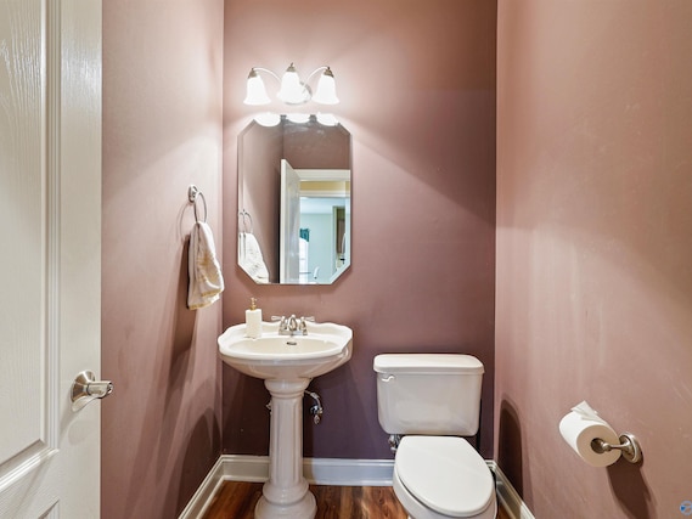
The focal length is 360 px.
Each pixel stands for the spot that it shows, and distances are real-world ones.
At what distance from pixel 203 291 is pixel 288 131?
37.4 inches

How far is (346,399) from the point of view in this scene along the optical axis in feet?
6.20

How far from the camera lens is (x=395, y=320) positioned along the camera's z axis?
1872mm

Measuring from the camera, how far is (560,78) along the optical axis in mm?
1292

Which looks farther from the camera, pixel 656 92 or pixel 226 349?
pixel 226 349

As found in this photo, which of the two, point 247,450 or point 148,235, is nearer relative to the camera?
point 148,235

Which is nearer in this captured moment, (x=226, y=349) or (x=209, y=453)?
(x=226, y=349)

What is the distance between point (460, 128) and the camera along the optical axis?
1.86 m

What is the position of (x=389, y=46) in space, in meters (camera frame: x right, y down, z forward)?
(0.22, -1.10, 1.87)

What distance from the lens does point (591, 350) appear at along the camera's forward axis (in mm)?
1104

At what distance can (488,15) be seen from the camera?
1.85m

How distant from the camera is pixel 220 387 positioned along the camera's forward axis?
1.89 meters

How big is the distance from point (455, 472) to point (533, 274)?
0.82 metres

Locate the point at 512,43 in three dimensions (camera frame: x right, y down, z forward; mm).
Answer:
(769, -1001, 1686)

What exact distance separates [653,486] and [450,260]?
1151 millimetres

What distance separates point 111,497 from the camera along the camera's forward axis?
3.42 ft

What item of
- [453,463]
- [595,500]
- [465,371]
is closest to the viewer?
[595,500]

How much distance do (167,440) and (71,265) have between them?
3.23ft

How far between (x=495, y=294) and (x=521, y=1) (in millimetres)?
1339

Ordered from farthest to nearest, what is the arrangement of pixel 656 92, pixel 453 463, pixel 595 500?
1. pixel 453 463
2. pixel 595 500
3. pixel 656 92

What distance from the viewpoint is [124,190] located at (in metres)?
1.10

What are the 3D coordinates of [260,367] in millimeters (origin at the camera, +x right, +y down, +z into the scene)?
(-338, 428, 1424)

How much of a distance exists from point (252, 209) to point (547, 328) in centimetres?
146
